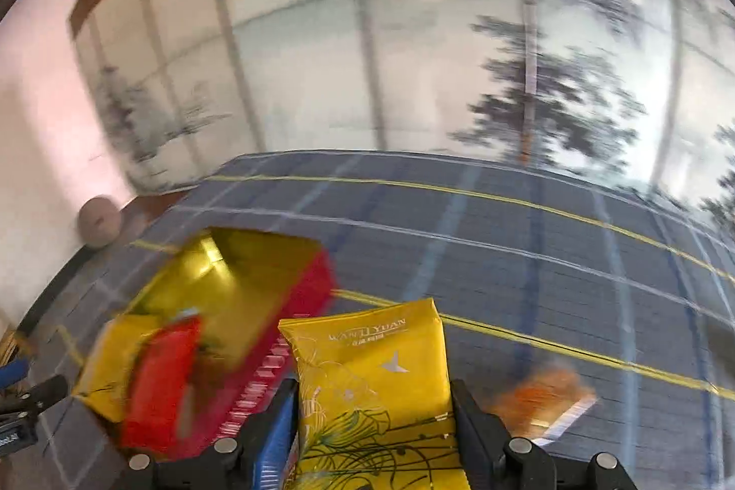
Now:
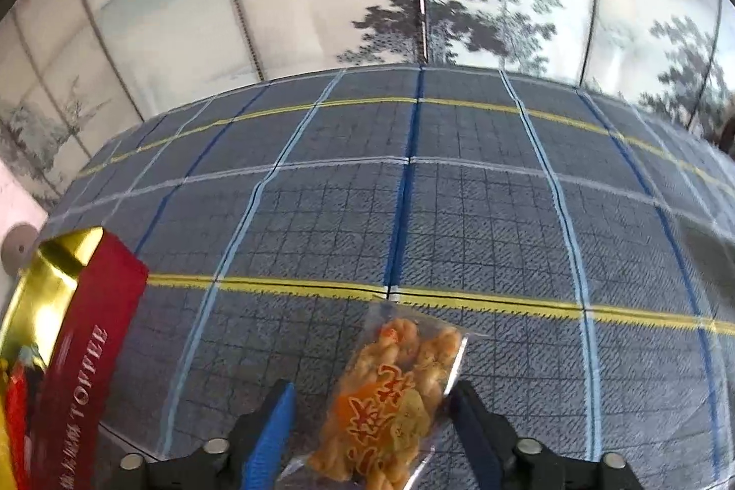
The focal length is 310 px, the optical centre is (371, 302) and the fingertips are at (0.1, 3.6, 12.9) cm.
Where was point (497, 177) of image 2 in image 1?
[586, 276]
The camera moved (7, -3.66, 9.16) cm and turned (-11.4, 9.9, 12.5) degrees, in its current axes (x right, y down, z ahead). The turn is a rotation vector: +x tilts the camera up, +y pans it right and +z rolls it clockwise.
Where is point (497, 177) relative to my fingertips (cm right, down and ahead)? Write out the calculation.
Same point in image 1: (586, 276)
Lens distortion: too large to triangulate
Depth ≈ 18.4 cm
Right of the camera ≈ 8.4 cm
Down from the camera ≈ -8.4 cm
From the fingertips = (right, down, depth) - fingertips = (8.4, -8.4, 18.4) - (0.1, 3.6, 12.9) = (8.3, -12.0, 5.5) cm
Between the fingers? no
